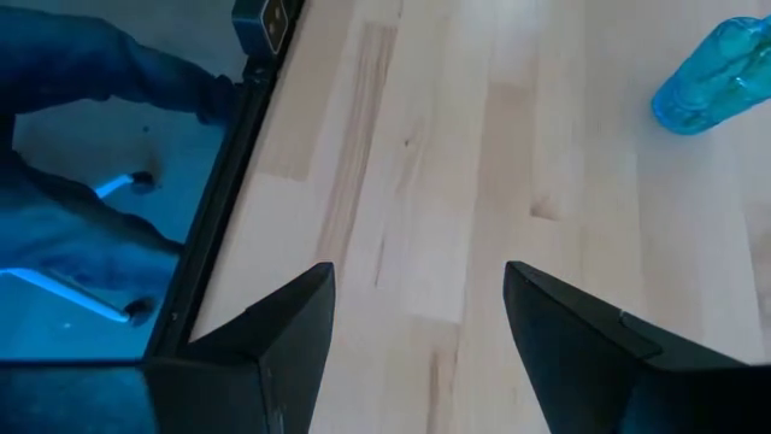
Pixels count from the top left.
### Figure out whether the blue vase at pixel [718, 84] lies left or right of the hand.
right

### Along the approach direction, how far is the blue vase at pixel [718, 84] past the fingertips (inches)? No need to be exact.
9

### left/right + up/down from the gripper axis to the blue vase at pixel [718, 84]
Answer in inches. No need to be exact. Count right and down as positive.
(10, -2)

